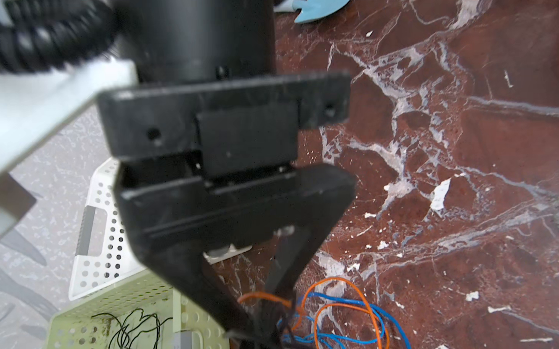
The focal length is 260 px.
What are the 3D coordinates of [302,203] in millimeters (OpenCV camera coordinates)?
(6, 8, 75)

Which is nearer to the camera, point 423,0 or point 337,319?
point 337,319

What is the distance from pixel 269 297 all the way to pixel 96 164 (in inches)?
23.71

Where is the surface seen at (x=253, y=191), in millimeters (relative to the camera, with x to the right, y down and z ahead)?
(-7, 4, 66)

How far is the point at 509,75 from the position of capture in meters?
0.231

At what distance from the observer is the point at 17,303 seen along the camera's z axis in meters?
0.384

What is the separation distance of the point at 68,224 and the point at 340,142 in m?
0.528

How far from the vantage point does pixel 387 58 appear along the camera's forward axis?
30.1 centimetres

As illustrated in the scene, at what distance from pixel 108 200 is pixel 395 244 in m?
0.466

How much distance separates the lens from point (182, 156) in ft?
0.206

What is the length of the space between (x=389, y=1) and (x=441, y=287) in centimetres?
30.2

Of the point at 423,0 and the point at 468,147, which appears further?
the point at 423,0

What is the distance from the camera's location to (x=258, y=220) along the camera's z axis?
0.071m

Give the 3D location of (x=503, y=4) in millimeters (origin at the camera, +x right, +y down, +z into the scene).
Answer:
(203, -144, 255)

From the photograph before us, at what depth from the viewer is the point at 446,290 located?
20.1 centimetres

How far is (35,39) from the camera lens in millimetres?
47

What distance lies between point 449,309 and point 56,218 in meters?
0.612

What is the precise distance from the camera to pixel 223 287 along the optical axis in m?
0.084

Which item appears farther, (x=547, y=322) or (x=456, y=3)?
(x=456, y=3)

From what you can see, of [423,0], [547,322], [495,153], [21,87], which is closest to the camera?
[21,87]

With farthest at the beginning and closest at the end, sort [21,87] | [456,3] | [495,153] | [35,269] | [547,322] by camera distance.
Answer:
1. [35,269]
2. [456,3]
3. [495,153]
4. [547,322]
5. [21,87]

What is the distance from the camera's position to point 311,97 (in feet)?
0.228

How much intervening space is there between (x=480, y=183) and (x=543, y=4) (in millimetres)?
156
